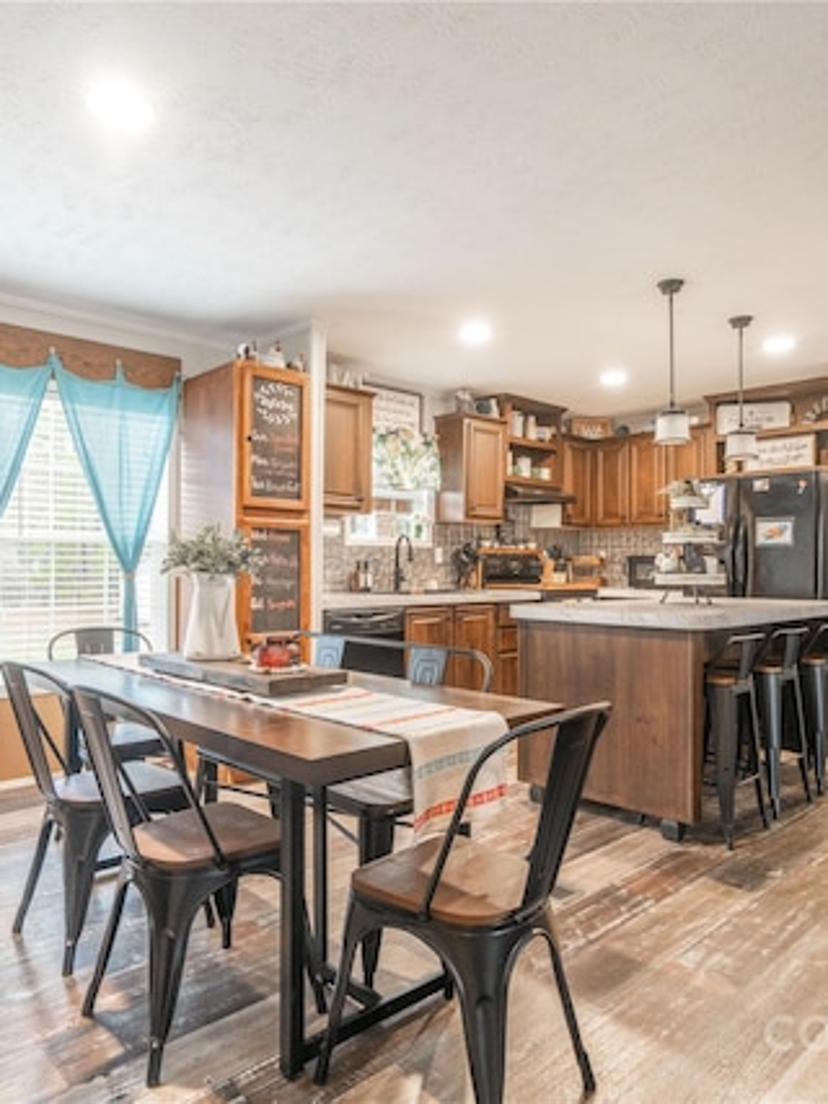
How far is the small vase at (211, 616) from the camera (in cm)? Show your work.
Edge pixels: (211, 572), (211, 660)
Physical span ≈ 30.3 cm
Span in the image = 660 - 572 = 88 px
Focal length ≈ 770 px
Distance = focal length × physical span / span in the image = 770 × 30.3 / 88 = 265.1 cm
